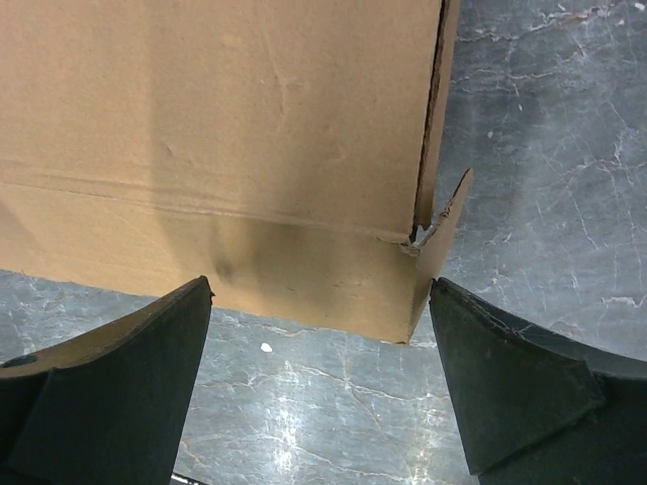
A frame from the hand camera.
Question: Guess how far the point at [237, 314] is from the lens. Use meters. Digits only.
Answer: 0.252

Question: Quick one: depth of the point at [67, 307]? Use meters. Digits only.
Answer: 0.295

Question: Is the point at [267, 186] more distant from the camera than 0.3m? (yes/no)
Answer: No

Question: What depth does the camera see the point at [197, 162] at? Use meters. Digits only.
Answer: 0.129

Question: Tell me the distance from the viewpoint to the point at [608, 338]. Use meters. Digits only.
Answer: 0.194

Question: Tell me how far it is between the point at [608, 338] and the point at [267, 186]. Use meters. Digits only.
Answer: 0.186

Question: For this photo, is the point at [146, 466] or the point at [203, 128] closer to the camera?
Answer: point at [146, 466]

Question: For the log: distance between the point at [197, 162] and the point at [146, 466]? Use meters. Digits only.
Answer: 0.088

